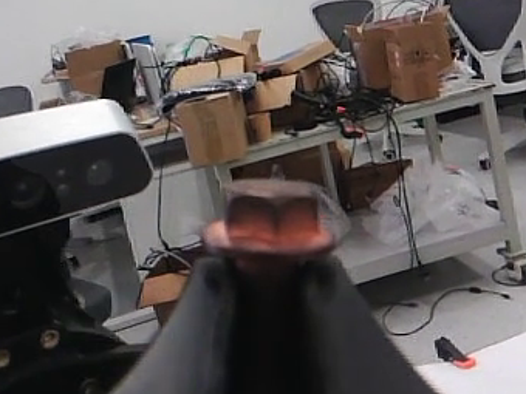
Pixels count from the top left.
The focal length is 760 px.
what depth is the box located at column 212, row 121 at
2.295 metres from the camera.
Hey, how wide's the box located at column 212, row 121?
That'd be about 0.192 metres.
